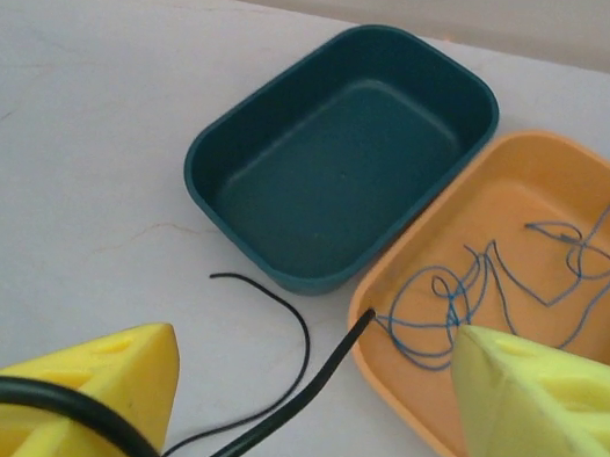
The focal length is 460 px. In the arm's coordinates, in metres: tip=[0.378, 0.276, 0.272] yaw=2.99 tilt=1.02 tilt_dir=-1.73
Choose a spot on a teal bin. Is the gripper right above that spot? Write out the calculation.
Teal bin: at (311, 174)
Going straight down, the gripper lands at: (310, 431)
Offset right in the picture ~ -0.001 m
Offset up in the picture ~ 0.205 m
Picture right, in the arm's axes = (cos(yaw), sin(yaw)) = (cos(2.99), sin(2.99)) = (-0.989, 0.151)
Picture up, in the arm's axes = (-sin(yaw), cos(yaw)) = (-0.151, -0.989)
Move = offset right * picture right + offset up * picture up = -0.001 * (-0.989, 0.151) + 0.205 * (-0.151, -0.989) = (-0.030, -0.203) m
Target = tip + move = (0.378, 0.276) + (-0.030, -0.203) = (0.348, 0.073) m
Length of the move = sqrt((-0.030)**2 + (-0.203)**2) = 0.205 m
Lined up (within 0.02 m)? 0.205 >= 0.02, so no
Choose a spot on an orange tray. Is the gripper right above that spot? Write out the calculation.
Orange tray: at (534, 175)
Going straight down, the gripper lands at: (310, 431)
Offset right in the picture ~ 0.188 m
Offset up in the picture ~ 0.193 m
Picture right, in the arm's axes = (cos(yaw), sin(yaw)) = (cos(2.99), sin(2.99)) = (-0.989, 0.151)
Picture up, in the arm's axes = (-sin(yaw), cos(yaw)) = (-0.151, -0.989)
Move = offset right * picture right + offset up * picture up = 0.188 * (-0.989, 0.151) + 0.193 * (-0.151, -0.989) = (-0.215, -0.162) m
Target = tip + move = (0.378, 0.276) + (-0.215, -0.162) = (0.163, 0.114) m
Length of the move = sqrt((-0.215)**2 + (-0.162)**2) = 0.269 m
Lined up (within 0.02 m)? 0.269 >= 0.02, so no
